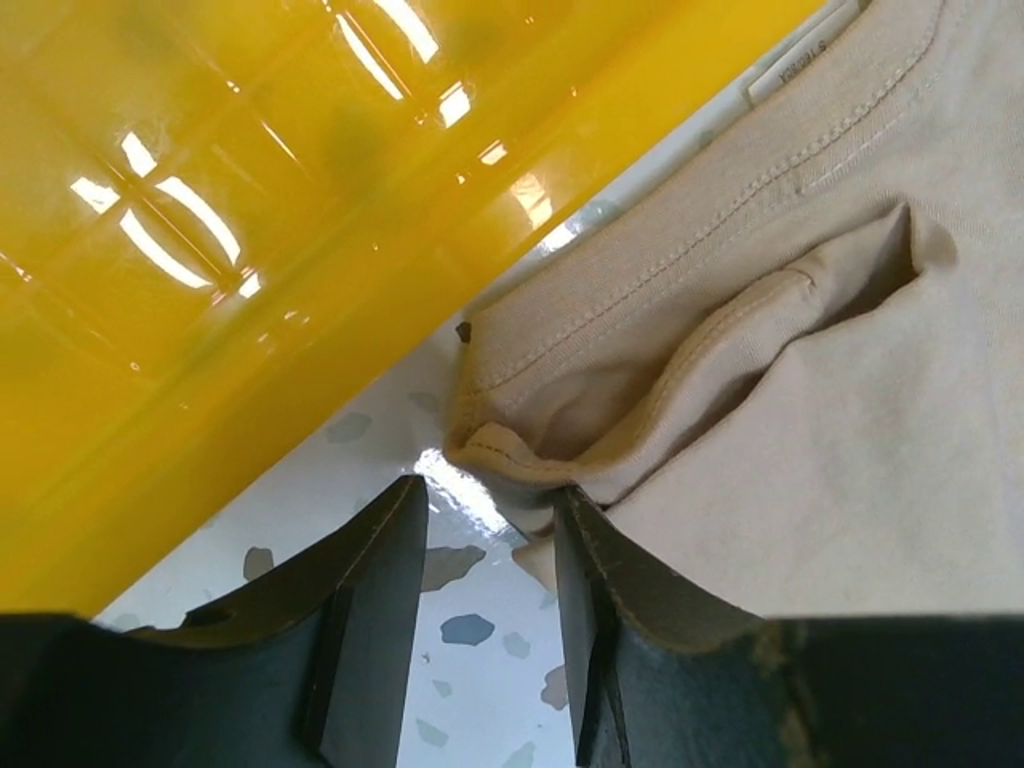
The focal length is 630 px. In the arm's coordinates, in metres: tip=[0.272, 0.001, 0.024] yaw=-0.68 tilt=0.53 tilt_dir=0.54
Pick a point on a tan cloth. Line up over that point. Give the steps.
Tan cloth: at (773, 367)
Spot straight below the gripper: (482, 475)
Error right in the picture ≈ 0.074 m
Error up in the picture ≈ 0.026 m
Picture right, in the arm's axes = (cos(yaw), sin(yaw)) = (cos(-0.68), sin(-0.68)) = (0.778, -0.629)
Picture up, in the arm's axes = (-sin(yaw), cos(yaw)) = (0.629, 0.778)
Move = error right * picture right + error up * picture up = 0.074 * (0.778, -0.629) + 0.026 * (0.629, 0.778) = (0.074, -0.026) m
New position = tip + move = (0.272, 0.001) + (0.074, -0.026) = (0.346, -0.025) m
Distance to move = sqrt(0.074^2 + (-0.026)^2) = 0.078 m
Already lined up (within 0.02 m)? 0.078 >= 0.02, so no
